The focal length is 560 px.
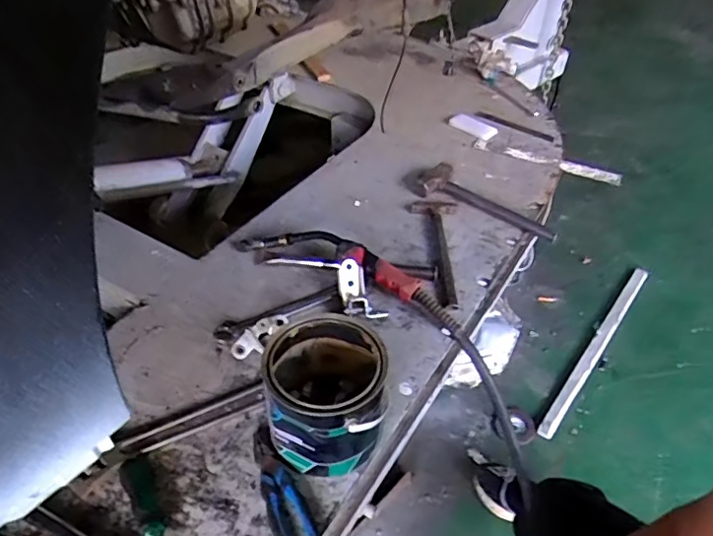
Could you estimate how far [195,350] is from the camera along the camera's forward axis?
898 mm

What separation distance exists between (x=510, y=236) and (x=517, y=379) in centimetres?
51.6

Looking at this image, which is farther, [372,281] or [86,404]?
[372,281]

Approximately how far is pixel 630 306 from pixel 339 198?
1.029 metres

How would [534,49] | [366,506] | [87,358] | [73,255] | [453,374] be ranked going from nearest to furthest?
[73,255] → [87,358] → [366,506] → [453,374] → [534,49]

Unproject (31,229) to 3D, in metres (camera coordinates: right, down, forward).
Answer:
(-0.135, -0.016, 0.230)

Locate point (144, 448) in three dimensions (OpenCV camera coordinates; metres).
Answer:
(-0.287, 0.244, 0.753)

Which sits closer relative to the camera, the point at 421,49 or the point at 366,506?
the point at 366,506

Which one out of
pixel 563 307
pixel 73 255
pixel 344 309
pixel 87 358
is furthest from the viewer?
pixel 563 307

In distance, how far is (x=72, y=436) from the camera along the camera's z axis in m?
0.318

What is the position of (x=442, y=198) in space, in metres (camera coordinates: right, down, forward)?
(0.186, -0.150, 1.204)

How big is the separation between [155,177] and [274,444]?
0.972 m

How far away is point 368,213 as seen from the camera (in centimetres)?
119.4

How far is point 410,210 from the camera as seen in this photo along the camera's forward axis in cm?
119.9

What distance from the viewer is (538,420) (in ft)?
4.674

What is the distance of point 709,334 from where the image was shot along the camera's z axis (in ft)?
5.279

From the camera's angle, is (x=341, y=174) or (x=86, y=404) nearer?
(x=86, y=404)

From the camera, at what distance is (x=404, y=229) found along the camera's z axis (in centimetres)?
115.6

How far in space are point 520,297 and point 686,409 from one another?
53.0cm

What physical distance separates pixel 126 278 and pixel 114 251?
0.073m

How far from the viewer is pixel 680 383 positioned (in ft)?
4.892

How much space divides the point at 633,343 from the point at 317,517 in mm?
1226

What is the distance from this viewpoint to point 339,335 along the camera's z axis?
783 millimetres
